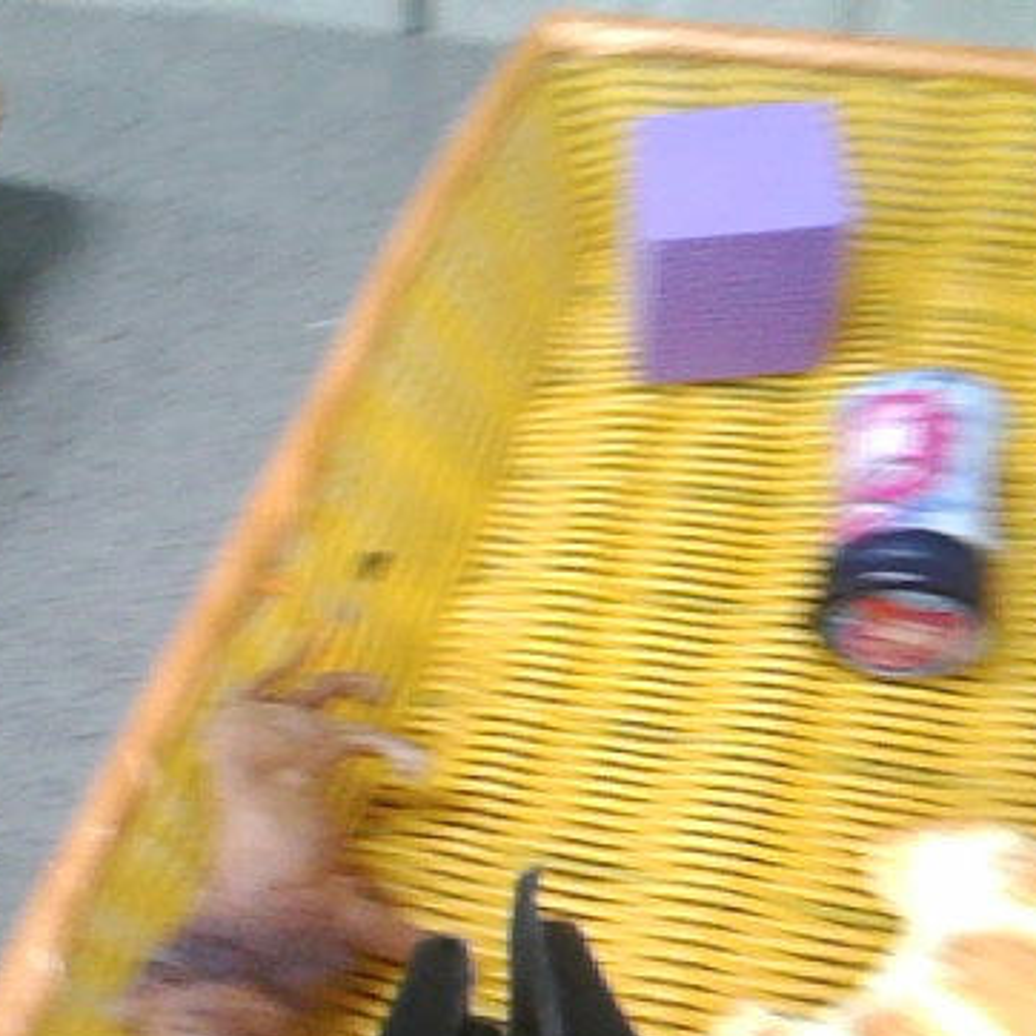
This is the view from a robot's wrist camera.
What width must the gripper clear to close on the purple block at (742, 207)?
approx. 63 mm
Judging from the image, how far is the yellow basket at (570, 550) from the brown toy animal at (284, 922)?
approx. 171 mm
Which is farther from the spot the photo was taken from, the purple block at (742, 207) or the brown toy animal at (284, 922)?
the purple block
